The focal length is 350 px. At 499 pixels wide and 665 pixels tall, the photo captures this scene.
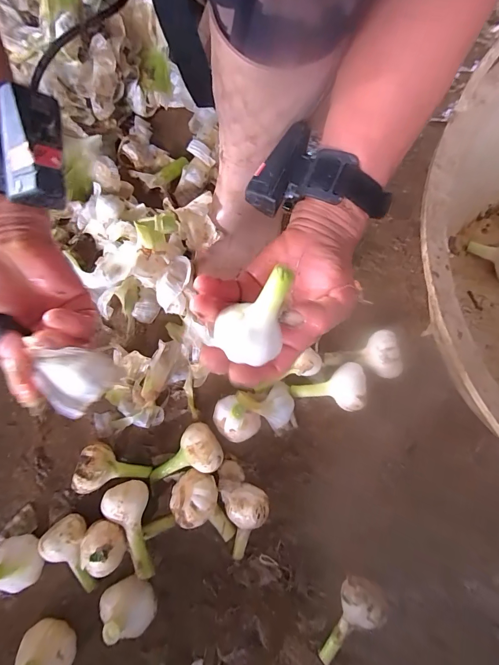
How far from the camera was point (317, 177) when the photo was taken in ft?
0.839

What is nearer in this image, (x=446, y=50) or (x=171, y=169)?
(x=446, y=50)

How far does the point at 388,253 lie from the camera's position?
17.82 inches

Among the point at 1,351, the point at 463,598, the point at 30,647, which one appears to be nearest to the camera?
the point at 1,351

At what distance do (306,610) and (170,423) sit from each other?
0.714 feet

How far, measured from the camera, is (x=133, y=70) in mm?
470

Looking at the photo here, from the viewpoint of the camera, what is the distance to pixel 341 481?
0.368 metres

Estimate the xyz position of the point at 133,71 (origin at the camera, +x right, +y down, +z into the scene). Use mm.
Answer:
(-155, -350, 470)

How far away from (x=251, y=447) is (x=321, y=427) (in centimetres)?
8.0

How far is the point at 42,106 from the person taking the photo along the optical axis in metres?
0.221

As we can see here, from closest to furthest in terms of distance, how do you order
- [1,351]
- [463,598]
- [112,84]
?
[1,351], [463,598], [112,84]

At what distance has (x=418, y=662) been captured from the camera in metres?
0.313

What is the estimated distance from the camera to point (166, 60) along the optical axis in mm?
468

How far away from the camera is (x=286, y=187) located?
287 millimetres

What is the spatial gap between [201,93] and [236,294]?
248 mm

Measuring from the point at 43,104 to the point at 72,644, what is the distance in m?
0.420

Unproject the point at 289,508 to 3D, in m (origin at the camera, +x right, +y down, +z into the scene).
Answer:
(0.041, 0.177, 0.354)

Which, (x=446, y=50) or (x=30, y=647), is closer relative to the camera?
(x=446, y=50)

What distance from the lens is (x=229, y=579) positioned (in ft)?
1.092

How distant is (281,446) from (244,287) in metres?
0.189

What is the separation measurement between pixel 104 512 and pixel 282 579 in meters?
0.177

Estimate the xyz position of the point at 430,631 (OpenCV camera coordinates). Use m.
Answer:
(0.166, 0.275, 0.323)

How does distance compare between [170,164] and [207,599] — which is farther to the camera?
[170,164]
